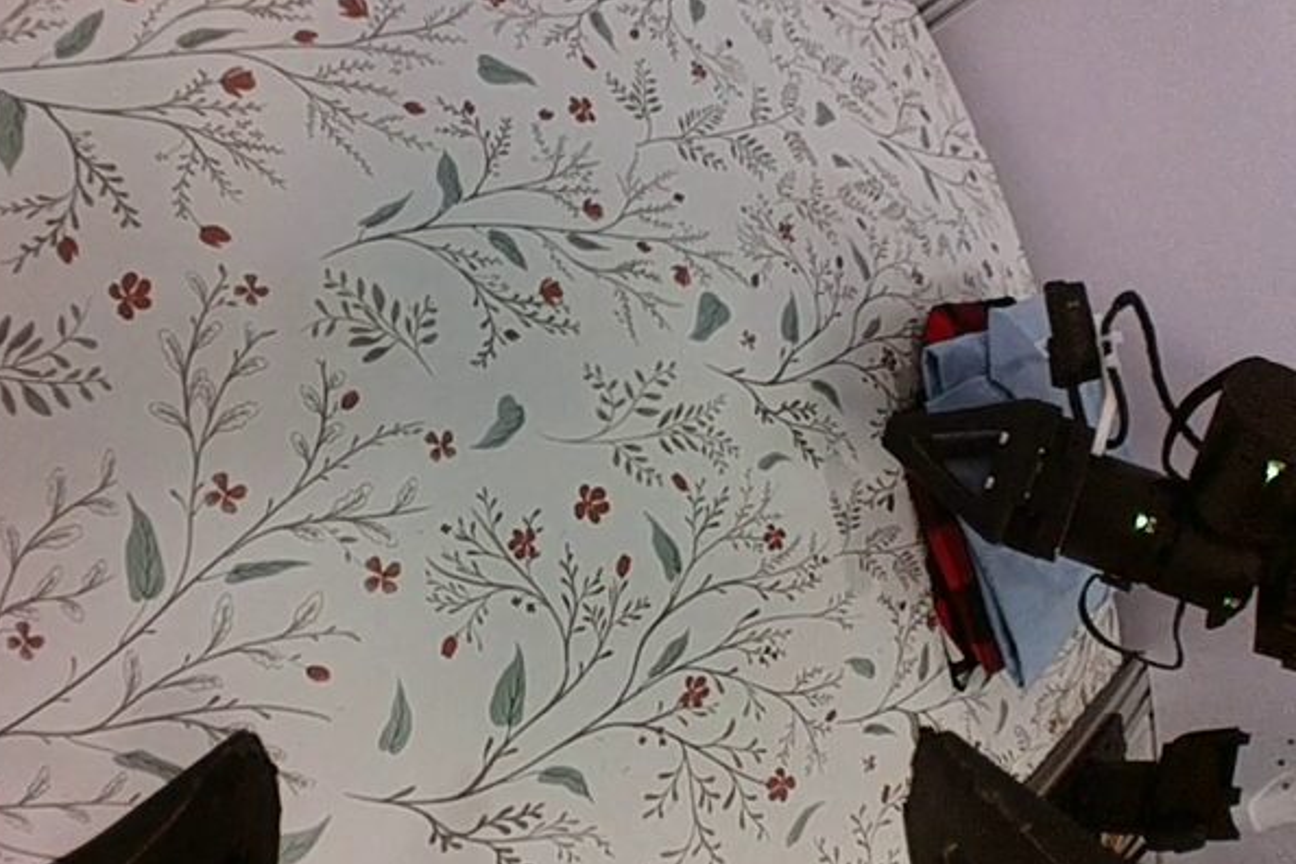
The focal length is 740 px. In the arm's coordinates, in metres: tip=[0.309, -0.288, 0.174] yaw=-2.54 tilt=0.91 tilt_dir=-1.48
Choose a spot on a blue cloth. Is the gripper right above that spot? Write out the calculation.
Blue cloth: at (987, 367)
Spot straight below the gripper: (331, 688)
Error right in the image ≈ 0.364 m
Error up in the image ≈ 0.175 m
Image right, in the arm's axes = (cos(yaw), sin(yaw)) = (cos(-2.54), sin(-2.54)) = (-0.824, -0.566)
Image up, in the arm's axes = (-sin(yaw), cos(yaw)) = (0.566, -0.824)
Move = error right × image right + error up × image up = 0.364 × (-0.824, -0.566) + 0.175 × (0.566, -0.824) = (-0.201, -0.350) m
New position = tip + move = (0.309, -0.288) + (-0.201, -0.350) = (0.108, -0.638) m
Distance to move = √((-0.201)² + (-0.350)²) = 0.404 m
Lined up (within 0.02 m)? 0.404 ≥ 0.02, so no
